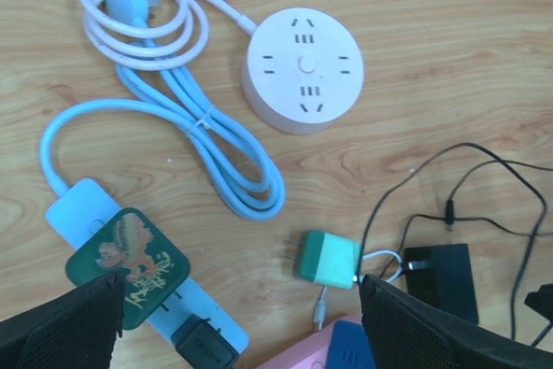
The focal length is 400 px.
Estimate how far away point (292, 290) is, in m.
0.340
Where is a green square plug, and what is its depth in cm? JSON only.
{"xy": [129, 257], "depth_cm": 23.4}
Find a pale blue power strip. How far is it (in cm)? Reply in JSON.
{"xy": [81, 200], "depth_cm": 29.0}
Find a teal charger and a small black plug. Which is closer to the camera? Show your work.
Teal charger: pixel (329, 261), depth ≈ 31.9 cm
Small black plug: pixel (209, 348), depth ≈ 24.8 cm
Comparison: 24.8 < 31.9
Closer: small black plug
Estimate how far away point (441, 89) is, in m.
0.386
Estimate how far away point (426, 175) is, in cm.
37.4
